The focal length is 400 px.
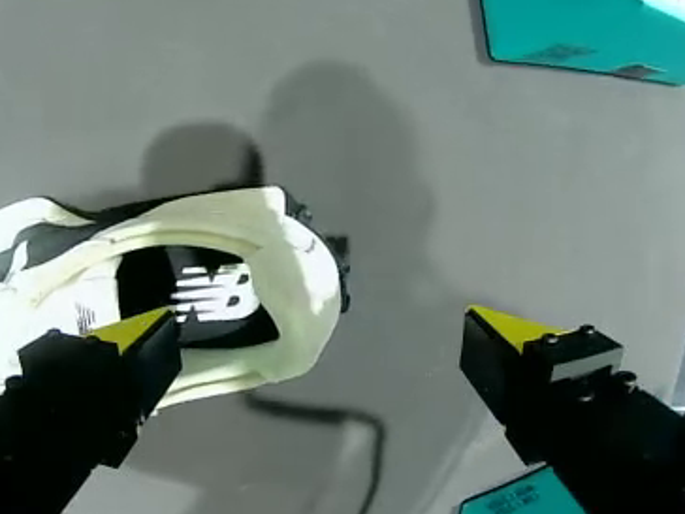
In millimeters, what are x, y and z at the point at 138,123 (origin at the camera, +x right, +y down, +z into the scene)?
(-123, -76, 208)

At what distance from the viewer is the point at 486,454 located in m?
0.325

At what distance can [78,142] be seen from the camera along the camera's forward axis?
0.201m

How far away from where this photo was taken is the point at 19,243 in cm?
15.2

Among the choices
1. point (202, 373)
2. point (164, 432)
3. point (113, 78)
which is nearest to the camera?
point (202, 373)

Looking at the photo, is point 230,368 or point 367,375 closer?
point 230,368

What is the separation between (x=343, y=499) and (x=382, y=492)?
0.034 m

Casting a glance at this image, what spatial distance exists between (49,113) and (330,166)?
0.615ft

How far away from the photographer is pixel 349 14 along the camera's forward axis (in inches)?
8.71

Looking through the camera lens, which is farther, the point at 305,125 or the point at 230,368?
the point at 305,125

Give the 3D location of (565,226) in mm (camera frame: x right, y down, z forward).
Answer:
(183, -16, 292)

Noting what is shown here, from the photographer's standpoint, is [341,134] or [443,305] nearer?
[341,134]

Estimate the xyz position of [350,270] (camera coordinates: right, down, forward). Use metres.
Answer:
(0.005, 0.009, 0.256)

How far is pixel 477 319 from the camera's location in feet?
0.343

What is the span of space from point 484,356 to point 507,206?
0.673ft

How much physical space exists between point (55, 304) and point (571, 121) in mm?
359

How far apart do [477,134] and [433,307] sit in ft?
0.407

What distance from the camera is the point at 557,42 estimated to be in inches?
7.56

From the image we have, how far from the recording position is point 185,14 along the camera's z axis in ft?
0.652

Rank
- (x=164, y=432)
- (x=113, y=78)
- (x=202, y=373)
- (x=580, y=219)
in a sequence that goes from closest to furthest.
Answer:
(x=202, y=373) < (x=113, y=78) < (x=164, y=432) < (x=580, y=219)

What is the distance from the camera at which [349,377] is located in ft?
0.894

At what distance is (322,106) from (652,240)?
0.364 metres

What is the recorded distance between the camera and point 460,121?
0.829ft
